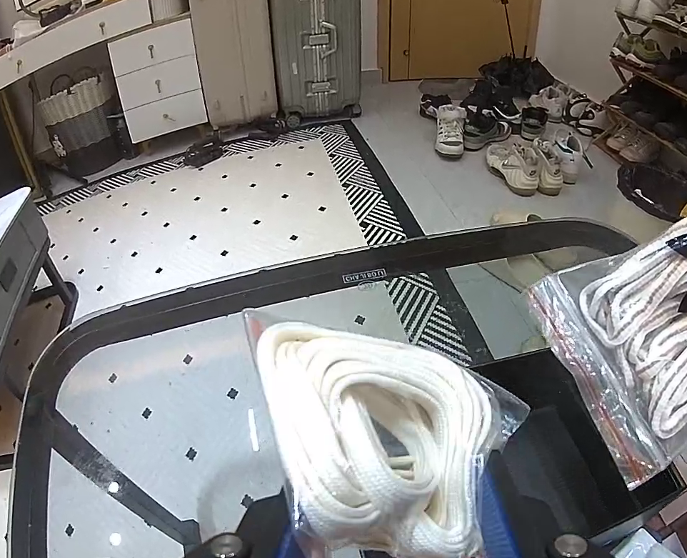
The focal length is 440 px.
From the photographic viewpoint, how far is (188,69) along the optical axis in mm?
1542

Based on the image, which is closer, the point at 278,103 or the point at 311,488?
the point at 311,488

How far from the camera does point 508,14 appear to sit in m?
2.00

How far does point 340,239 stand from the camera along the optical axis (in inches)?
46.21

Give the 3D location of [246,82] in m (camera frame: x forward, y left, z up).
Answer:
(1.638, 0.408, 0.806)

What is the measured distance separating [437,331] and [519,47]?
2.08m

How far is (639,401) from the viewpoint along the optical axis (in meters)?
0.11

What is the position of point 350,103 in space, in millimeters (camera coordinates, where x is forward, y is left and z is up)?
(1780, -14, 752)

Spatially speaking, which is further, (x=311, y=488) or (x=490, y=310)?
(x=490, y=310)

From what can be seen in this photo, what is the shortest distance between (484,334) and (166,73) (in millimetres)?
1531

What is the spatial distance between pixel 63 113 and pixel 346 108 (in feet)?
4.09

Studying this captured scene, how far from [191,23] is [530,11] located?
177.5cm

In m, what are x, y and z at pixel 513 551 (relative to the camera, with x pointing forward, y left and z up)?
(0.069, -0.033, -0.053)

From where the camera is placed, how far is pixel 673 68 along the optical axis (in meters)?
1.13

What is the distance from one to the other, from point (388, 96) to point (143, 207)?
1255 mm

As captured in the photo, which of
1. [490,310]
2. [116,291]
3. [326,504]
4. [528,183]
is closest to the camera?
[326,504]

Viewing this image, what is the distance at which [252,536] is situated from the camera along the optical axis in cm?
7.8

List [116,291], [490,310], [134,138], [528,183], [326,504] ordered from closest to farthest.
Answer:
[326,504] < [490,310] < [116,291] < [528,183] < [134,138]

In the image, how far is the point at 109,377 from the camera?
89.1 cm

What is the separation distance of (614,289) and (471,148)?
1553mm

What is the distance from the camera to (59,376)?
0.37 meters

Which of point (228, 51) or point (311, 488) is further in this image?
point (228, 51)

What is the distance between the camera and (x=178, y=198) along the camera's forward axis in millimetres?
1437
